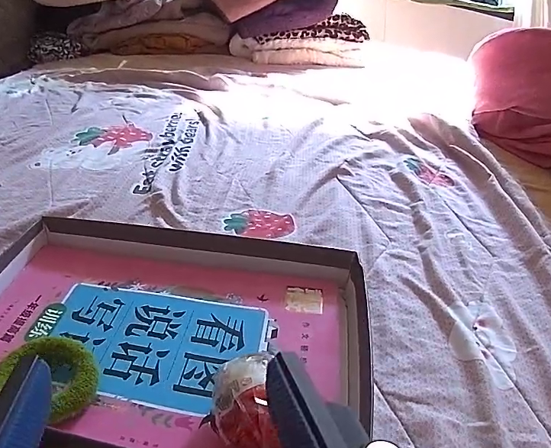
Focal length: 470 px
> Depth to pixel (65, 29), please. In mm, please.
~1236 mm
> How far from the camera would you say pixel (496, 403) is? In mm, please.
~293 mm
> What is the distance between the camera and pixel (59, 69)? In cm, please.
~100.8 cm
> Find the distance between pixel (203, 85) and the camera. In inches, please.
~34.7 in
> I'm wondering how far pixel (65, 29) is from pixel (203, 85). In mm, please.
~682 mm
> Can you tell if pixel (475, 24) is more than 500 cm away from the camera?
no
